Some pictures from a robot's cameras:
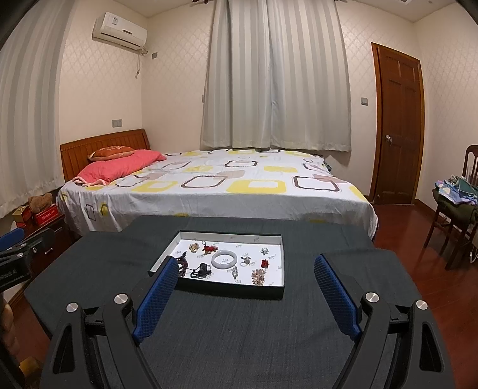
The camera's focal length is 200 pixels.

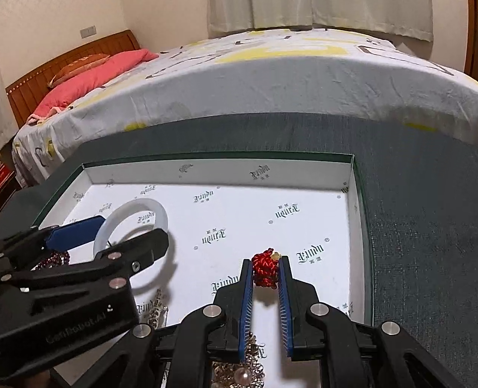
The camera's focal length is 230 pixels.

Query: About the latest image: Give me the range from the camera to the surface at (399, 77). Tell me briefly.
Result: Around 26.1 cm.
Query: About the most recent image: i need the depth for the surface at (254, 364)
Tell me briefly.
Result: Looks like 8.9 cm.
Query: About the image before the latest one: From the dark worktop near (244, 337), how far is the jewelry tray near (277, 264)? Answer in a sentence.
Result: I'd say 22.8 cm.
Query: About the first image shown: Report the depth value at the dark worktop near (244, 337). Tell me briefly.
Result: Depth: 28.6 cm.
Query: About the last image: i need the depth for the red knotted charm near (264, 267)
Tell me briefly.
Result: Roughly 11.5 cm.
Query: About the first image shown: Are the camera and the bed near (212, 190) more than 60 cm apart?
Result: yes
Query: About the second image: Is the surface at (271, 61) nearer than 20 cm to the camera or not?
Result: no
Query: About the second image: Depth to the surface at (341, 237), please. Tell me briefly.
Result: 14.7 cm from the camera.
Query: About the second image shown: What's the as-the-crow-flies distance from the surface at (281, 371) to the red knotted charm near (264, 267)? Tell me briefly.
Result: Close to 5.9 cm.
